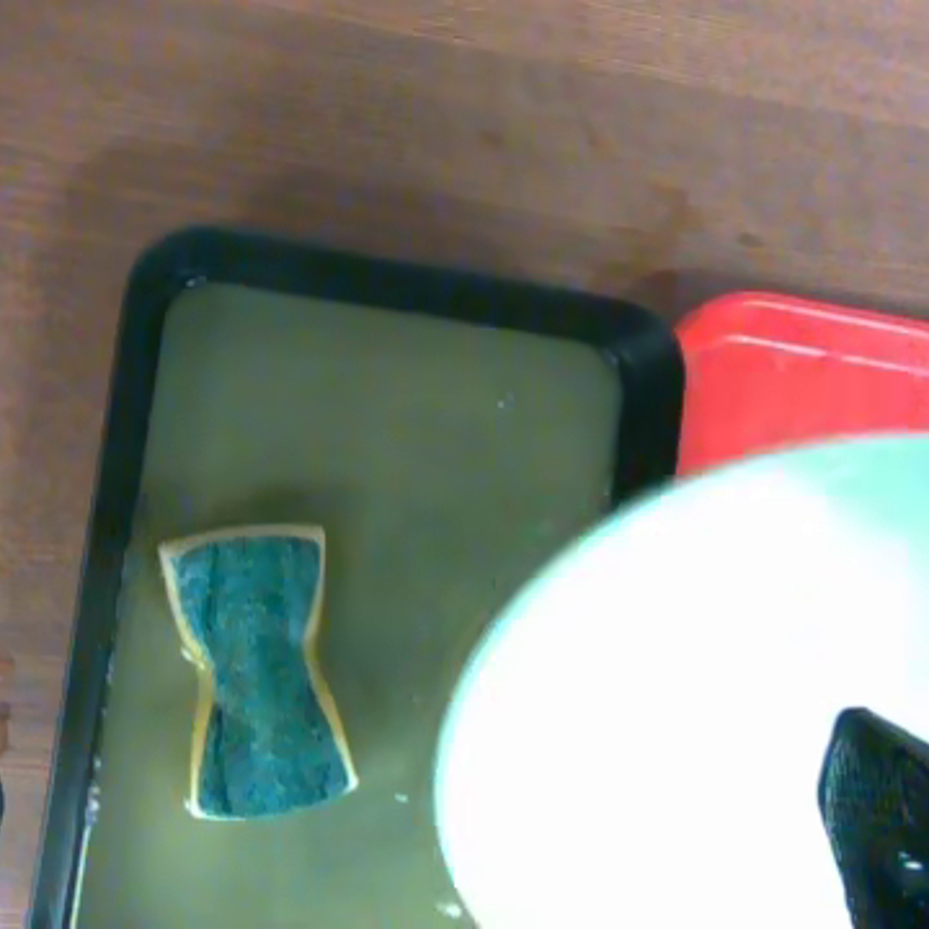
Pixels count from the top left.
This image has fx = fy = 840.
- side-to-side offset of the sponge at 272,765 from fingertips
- Left by 5 centimetres
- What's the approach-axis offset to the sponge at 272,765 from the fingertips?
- 13 centimetres
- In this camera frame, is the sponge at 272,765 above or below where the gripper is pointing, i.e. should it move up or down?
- Down
